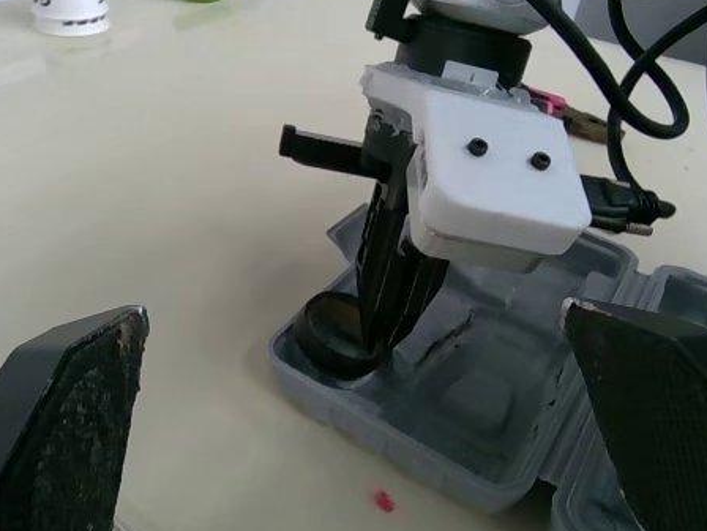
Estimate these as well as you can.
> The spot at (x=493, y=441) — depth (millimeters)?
About 252 mm from the camera.
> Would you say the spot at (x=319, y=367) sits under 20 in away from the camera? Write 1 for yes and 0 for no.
1
